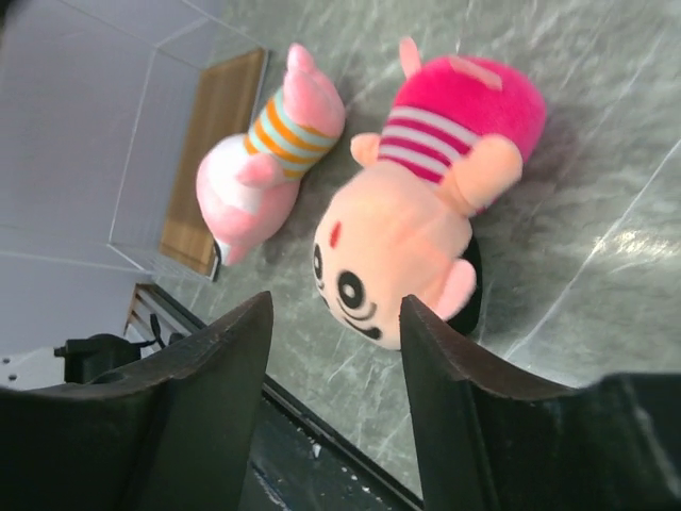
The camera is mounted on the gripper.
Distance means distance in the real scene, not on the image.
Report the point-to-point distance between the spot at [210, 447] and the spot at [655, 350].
~20.4 centimetres.
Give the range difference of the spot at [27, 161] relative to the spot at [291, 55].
~18.6 centimetres.
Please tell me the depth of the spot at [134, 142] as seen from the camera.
~61.8 centimetres.
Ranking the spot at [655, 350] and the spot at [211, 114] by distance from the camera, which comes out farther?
The spot at [211, 114].
